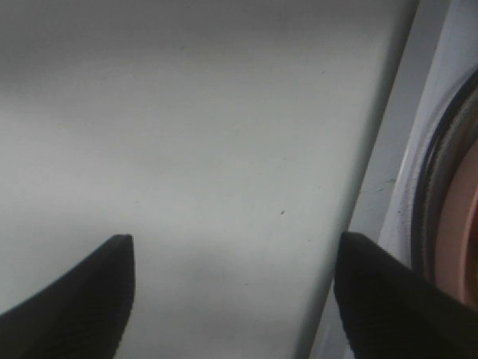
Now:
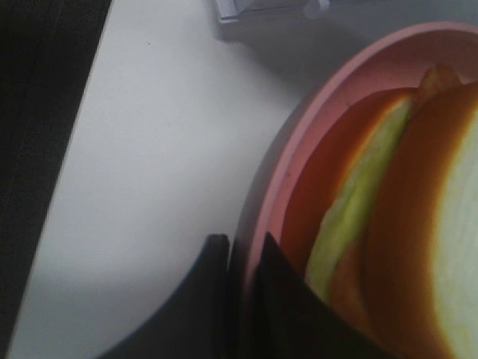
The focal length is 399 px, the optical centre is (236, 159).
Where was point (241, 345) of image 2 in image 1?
moved
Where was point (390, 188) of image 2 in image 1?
out of view
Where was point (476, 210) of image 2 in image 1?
out of view
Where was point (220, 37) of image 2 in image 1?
out of view
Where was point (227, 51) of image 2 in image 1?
out of view
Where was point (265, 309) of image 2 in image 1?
on the gripper
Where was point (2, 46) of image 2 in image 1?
out of view
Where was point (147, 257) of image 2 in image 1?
out of view
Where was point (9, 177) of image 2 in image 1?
out of view
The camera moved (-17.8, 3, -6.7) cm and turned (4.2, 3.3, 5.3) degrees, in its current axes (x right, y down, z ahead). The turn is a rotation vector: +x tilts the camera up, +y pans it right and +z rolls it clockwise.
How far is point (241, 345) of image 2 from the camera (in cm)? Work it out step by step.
Match in image 1: it moved, so can't triangulate
Estimated depth ≈ 9.1 cm
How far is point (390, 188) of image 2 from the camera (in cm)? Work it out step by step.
Match in image 1: out of view, so can't triangulate
Estimated depth ≈ 10.9 cm
